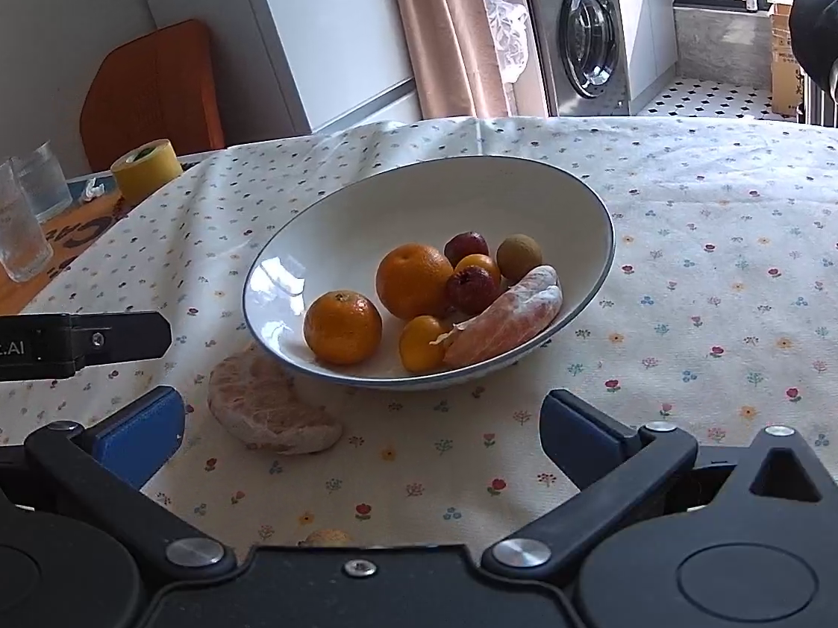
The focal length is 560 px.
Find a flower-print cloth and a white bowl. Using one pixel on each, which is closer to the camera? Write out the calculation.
Flower-print cloth: at (772, 286), depth ≈ 23.9 cm
White bowl: at (336, 242), depth ≈ 36.8 cm
Depths: 23.9 < 36.8
Closer: flower-print cloth
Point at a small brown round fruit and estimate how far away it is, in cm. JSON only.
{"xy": [519, 252], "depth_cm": 28.9}
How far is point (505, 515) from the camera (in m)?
0.196
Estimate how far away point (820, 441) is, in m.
0.162
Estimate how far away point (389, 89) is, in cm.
123.0
